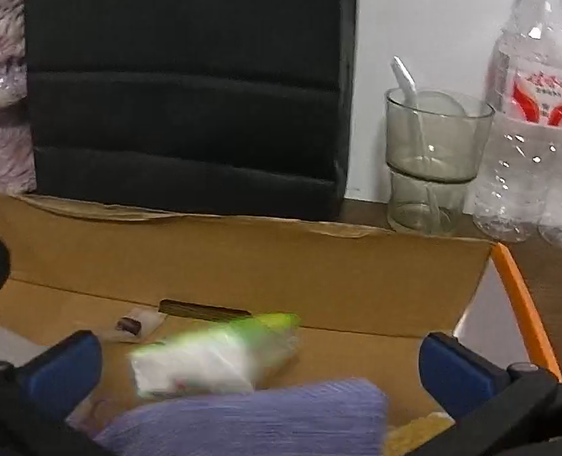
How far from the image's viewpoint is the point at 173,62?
0.319 meters

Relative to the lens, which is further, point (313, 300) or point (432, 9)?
point (432, 9)

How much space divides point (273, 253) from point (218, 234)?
32 mm

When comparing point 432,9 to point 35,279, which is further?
point 432,9

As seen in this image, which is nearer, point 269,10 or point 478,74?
point 269,10

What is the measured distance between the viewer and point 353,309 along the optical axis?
0.915ft

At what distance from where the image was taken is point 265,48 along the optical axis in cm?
29.6

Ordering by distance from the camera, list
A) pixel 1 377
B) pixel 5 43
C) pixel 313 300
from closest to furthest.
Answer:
pixel 1 377
pixel 313 300
pixel 5 43

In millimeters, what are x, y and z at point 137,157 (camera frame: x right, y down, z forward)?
(-109, -54, 360)

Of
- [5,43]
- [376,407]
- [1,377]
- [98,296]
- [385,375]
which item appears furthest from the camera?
[5,43]

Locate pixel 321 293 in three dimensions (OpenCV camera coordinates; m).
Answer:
(0.023, 0.037, 0.276)

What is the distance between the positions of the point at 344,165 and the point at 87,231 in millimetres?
178

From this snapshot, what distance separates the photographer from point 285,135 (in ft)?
1.049

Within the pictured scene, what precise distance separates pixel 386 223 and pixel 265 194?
12.6 centimetres

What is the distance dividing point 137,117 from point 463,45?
272 mm

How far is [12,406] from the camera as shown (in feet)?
0.228

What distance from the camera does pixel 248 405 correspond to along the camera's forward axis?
0.136 meters

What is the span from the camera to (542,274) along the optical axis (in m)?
0.346

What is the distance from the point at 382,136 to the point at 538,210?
15.4 cm

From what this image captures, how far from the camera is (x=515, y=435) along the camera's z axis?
69 mm

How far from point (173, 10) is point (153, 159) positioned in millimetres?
113

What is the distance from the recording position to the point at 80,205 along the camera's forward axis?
277 millimetres

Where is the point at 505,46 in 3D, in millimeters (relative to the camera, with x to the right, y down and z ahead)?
(174, -138, 329)
